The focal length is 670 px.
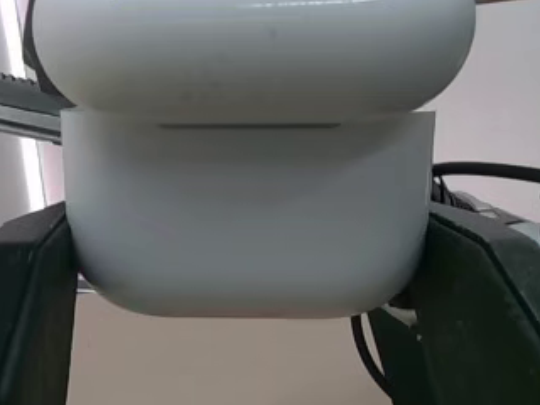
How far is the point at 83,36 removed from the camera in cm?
6.8

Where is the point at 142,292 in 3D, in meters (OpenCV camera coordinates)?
(-0.017, 0.012, 0.089)

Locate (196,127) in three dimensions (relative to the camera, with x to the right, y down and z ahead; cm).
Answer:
(-0.9, -0.9, 8.2)

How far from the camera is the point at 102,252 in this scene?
0.087 metres

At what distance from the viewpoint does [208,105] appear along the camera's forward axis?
73 millimetres

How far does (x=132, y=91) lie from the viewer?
71 mm

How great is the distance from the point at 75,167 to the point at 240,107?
0.083 ft

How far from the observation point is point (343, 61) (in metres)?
0.071

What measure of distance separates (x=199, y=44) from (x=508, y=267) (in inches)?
1.62

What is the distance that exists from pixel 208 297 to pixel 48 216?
0.082ft

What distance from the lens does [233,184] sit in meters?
0.085

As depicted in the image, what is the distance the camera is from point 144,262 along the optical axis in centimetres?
8.7

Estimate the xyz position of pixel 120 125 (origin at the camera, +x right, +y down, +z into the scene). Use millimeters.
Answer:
(-19, -10, 81)

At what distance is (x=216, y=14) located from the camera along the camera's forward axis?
6.7 centimetres

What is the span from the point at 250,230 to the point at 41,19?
0.120ft

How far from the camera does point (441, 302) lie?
0.293ft

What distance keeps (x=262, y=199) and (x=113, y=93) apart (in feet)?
0.079
